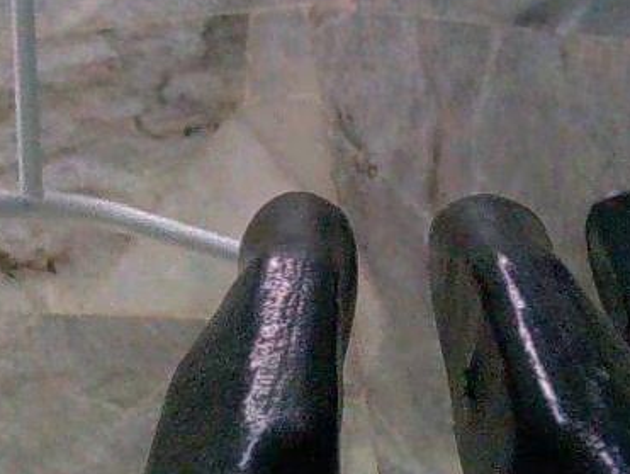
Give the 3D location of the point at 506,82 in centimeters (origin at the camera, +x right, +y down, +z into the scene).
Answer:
(17.8, -14.3, 62.5)

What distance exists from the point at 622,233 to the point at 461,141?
6.49 inches

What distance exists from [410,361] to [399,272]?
0.09m

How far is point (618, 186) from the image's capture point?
604 mm

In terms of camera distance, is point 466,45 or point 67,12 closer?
point 466,45

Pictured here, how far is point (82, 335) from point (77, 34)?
334 millimetres

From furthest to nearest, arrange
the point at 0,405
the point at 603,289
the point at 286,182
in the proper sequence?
the point at 0,405 > the point at 286,182 > the point at 603,289

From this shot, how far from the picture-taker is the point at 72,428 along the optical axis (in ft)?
2.64

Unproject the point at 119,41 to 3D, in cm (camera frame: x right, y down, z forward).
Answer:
(-21.1, -21.1, 74.3)

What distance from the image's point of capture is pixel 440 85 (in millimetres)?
644

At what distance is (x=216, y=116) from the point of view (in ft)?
2.35

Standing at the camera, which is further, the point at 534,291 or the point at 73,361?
the point at 73,361

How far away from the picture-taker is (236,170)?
2.339 ft

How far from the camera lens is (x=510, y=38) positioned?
24.44 inches

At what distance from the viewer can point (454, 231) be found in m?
0.08

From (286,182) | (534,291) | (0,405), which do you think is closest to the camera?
(534,291)

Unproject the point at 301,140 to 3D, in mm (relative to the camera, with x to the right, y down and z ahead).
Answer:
(-13, -97, 690)

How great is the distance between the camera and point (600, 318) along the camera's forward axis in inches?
2.77

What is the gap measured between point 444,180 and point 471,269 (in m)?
0.58

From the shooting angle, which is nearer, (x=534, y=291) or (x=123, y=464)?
(x=534, y=291)

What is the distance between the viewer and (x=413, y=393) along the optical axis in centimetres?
67.6

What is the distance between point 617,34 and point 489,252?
0.60 meters
